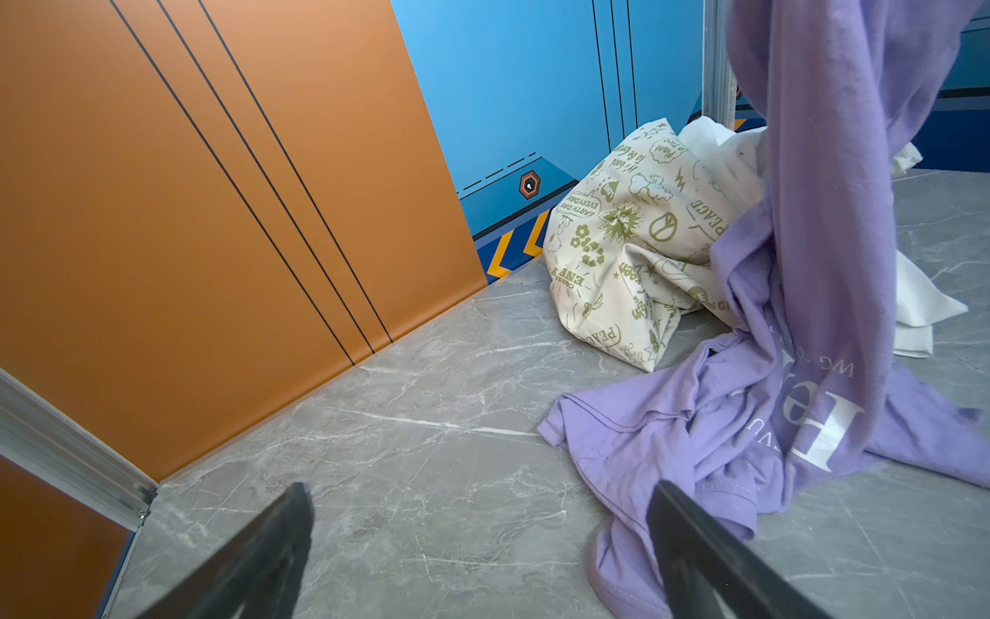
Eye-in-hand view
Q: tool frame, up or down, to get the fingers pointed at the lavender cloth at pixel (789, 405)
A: The gripper should go down.
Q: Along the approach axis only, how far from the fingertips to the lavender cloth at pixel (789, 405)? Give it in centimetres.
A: 14.3 centimetres along the approach axis.
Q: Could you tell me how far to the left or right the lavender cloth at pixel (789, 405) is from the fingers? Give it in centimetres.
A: Should be 23.9 centimetres right.
